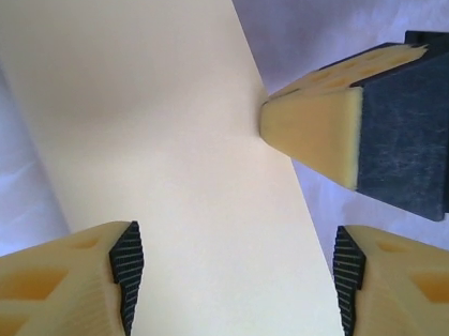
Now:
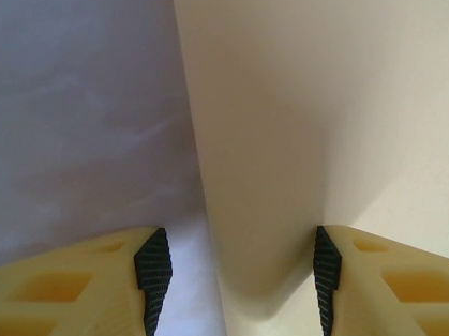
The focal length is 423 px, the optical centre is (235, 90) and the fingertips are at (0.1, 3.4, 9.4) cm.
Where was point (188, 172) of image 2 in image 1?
[45, 195]
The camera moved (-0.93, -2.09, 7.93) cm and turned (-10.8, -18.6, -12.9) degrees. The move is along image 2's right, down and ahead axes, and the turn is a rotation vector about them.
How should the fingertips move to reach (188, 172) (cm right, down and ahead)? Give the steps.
In image 1: (45, 195)
Lens distortion: small
Without the rotation = (45, 195) rotated by (10.8, 18.6, 12.9) degrees = (187, 82)
Disparity in y = 82 − 172 = -90 px
Pixels from centre = 82 − 90 = -8 px
Depth = (focal length × move down − pixels from centre × move ahead) / disparity = (423 × (-2.09) − (-8) × 7.93) / (-90) = (-884.07 − (-63.44)) / (-90) = -820.63 / (-90) = 9.1 cm
Right of the camera = (x − centre x) × depth / focal length = (188 − 235) × 9.1 / 423 = -1.0 cm
Down from the camera = (y − centre y) × depth / focal length = (172 − 90) × 9.1 / 423 = 1.8 cm
From the fingertips = (right, down, depth) − fingertips = (-1.0, 1.8, 9.1) − (0.1, 3.4, 9.4) = (-1.1, -1.6, -0.3) cm
Between the fingers? maybe
